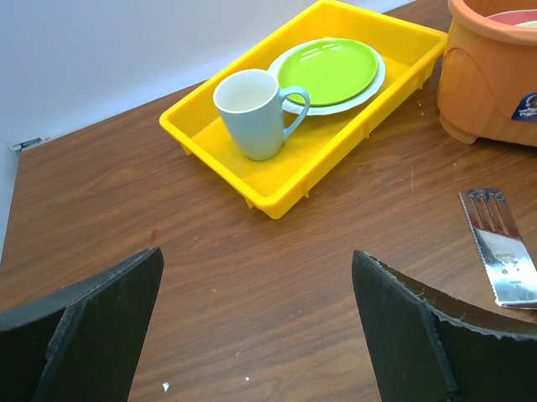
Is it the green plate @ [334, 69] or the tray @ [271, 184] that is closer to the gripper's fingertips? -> The tray
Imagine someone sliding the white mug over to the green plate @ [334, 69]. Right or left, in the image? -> Right
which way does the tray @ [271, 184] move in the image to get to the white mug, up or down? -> Up
